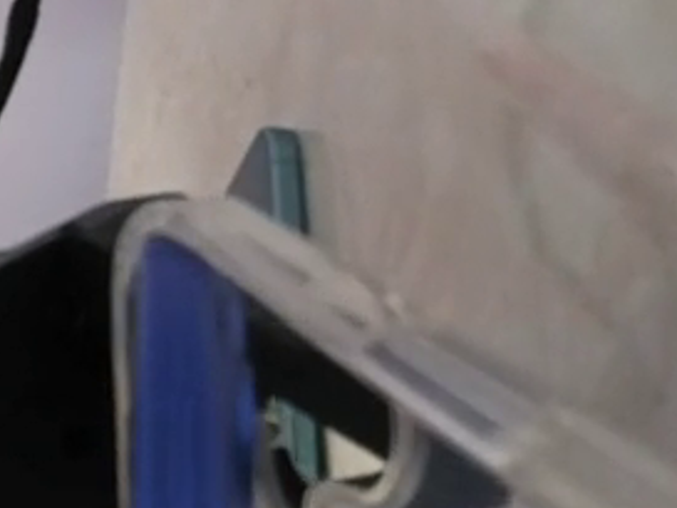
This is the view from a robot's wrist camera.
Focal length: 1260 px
depth from camera for the spot at (512, 353)
Roughly is fine.
Answer: 195 mm.
Find the distance between the spot at (422, 328) and the spot at (100, 330). Roughly is fine.
Answer: 56 mm.
ok so the spot at (616, 293) and the spot at (400, 33), which one is further away from the camera in this shot
Answer: The spot at (400, 33).
please estimate depth for the spot at (100, 330)
Roughly is fine.
Answer: 200 mm.
Which is farther out, the spot at (360, 392) or the spot at (147, 246)?
Answer: The spot at (360, 392).
How far is the spot at (422, 328) from where the picture was taken? Roughly is fine.
Answer: 220 mm.
